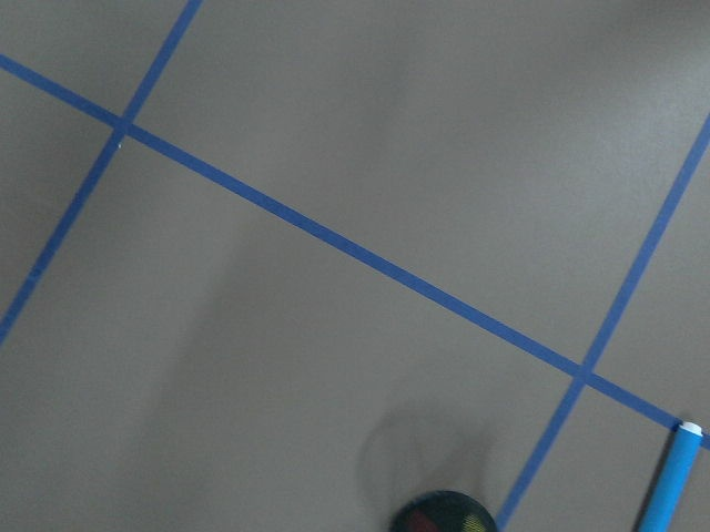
Does the gap between the lens and point <108, 272> exceed 50cm?

no

Range to point <558, 392>? In centimeters, please. Use a full sentence.

The range from the camera to point <558, 392> is 36.8cm.

Depth reading at point <123, 82>? In centimeters, please. Use a full sentence.

Point <123, 82> appears at a camera distance of 39.2cm.

How much distance separates the camera from point <335, 318>? In centimeters, please. Use a full sentence.

From the lens, point <335, 318> is about 37.6cm away.

Tell me the distance from the viewpoint to point <497, 93>. In centimeters, please. Use a full sentence.

From the viewpoint of this photo, point <497, 93> is 38.1cm away.

Less than 50cm between the lens and point <581, 413>?

yes

